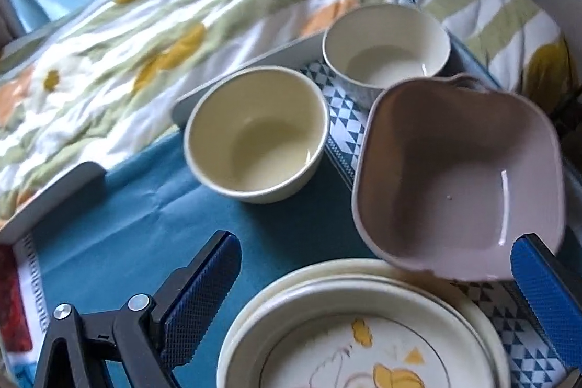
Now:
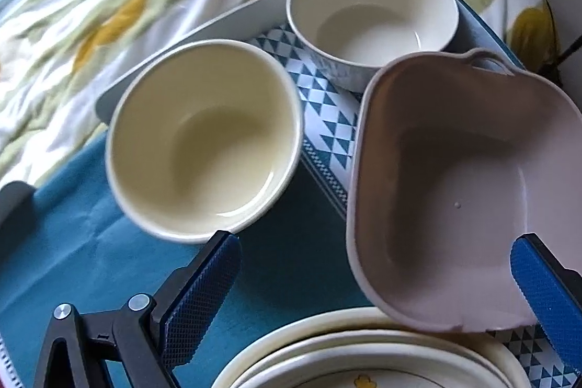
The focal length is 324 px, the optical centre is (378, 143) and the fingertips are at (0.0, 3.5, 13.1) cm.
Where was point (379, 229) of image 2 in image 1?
[384, 212]
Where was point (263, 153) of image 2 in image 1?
[298, 152]
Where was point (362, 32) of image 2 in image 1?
[382, 65]
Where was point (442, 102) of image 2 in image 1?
[435, 116]
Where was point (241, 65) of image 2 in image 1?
[287, 86]
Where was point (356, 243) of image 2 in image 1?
[361, 219]
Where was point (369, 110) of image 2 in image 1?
[374, 120]
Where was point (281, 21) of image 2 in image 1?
[319, 57]
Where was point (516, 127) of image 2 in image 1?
[496, 136]
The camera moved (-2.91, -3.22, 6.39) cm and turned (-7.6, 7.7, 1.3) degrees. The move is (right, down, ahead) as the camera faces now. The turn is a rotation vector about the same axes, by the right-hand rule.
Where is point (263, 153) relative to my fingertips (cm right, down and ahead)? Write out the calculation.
Match in image 1: (298, 152)
Lens distortion: small
Without the rotation = (298, 152) rotated by (7.6, -7.7, -1.3) degrees = (249, 111)
Disparity in y = 111 - 153 = -42 px
Pixels from centre = 111 - 143 = -32 px
Depth = (focal length * move down - pixels from centre * move ahead) / disparity = (324 * (-3.22) - (-32) * 6.39) / (-42) = (-1043.28 - (-204.48)) / (-42) = -838.8 / (-42) = 20.0 cm
Right of the camera ≈ -7.4 cm
Down from the camera ≈ 0.7 cm
From the fingertips = (right, down, depth) - fingertips = (-7.4, 0.7, 20.0) - (0.0, 3.5, 13.1) = (-7.4, -2.8, 6.9) cm
Between the fingers? no
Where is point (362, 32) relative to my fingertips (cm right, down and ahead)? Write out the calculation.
Match in image 1: (382, 65)
Lens distortion: small
Without the rotation = (382, 65) rotated by (7.6, -7.7, -1.3) degrees = (335, 17)
Disparity in x = 335 - 362 = -27 px
Pixels from centre = 335 - 378 = -43 px
Depth = (focal length * move right - pixels from centre * move ahead) / disparity = (324 * (-2.91) - (-43) * 6.39) / (-27) = (-942.84 - (-274.77)) / (-27) = -668.07 / (-27) = 24.7 cm
Right of the camera ≈ -1.2 cm
Down from the camera ≈ -8.9 cm
From the fingertips = (right, down, depth) - fingertips = (-1.2, -8.9, 24.7) - (0.0, 3.5, 13.1) = (-1.2, -12.4, 11.6) cm
Between the fingers? no
